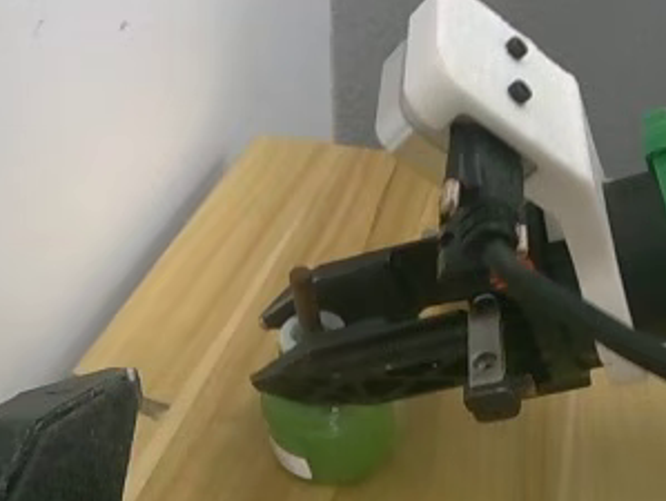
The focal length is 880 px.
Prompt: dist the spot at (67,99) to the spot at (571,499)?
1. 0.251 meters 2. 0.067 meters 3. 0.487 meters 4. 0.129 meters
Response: 1

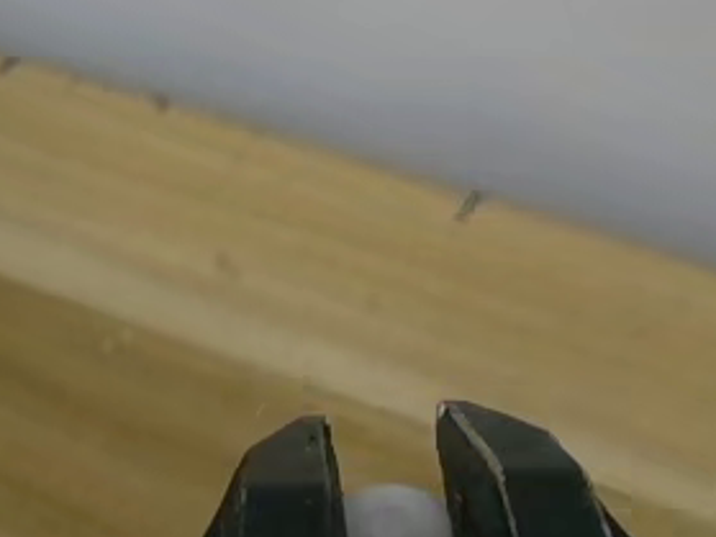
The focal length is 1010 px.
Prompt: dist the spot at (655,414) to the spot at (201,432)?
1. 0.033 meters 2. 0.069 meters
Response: 2

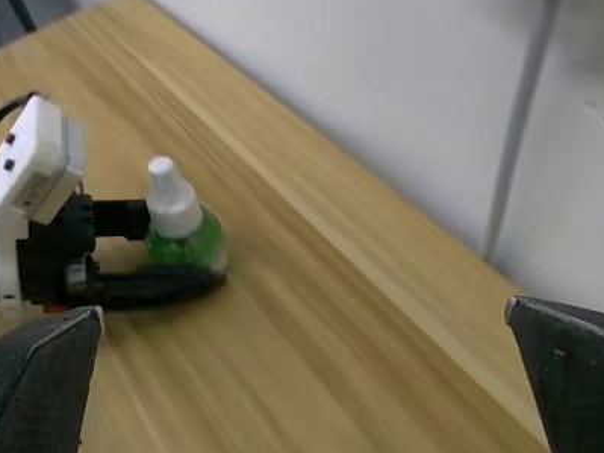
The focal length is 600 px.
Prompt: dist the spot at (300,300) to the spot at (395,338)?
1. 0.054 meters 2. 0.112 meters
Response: 1

